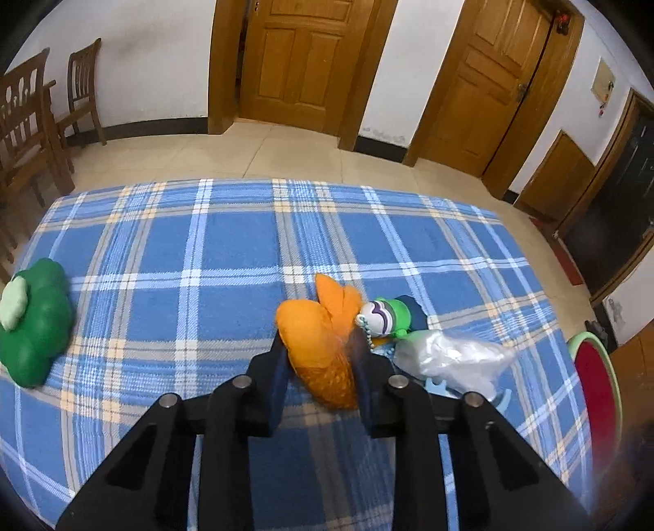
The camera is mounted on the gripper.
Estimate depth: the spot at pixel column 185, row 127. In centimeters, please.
132.9 centimeters
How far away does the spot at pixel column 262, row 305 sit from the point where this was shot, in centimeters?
14.1 centimeters
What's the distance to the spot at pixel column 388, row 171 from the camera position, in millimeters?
1450 millimeters
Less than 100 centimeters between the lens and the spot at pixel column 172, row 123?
no
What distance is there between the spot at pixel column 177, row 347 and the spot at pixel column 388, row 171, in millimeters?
1567 millimeters
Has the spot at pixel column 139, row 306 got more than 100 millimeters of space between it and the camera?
yes
